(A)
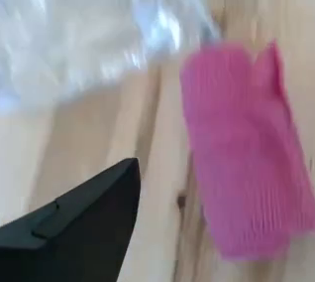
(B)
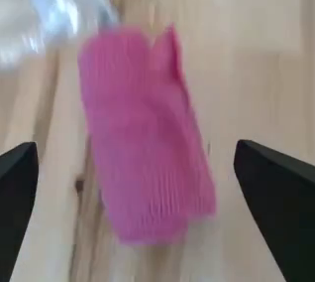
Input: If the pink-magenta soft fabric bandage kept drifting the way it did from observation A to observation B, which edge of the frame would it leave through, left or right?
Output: left
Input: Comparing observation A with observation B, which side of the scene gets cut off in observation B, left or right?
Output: left
